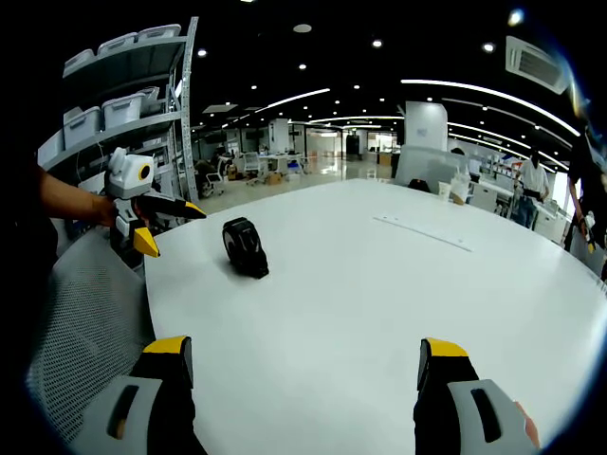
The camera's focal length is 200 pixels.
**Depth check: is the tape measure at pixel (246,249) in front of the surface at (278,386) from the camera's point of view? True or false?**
False

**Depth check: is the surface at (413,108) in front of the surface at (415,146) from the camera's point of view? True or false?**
False

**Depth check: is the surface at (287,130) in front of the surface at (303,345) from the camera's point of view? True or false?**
False

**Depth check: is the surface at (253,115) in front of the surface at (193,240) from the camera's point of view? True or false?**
False

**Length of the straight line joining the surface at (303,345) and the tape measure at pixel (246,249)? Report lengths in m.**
0.176 metres

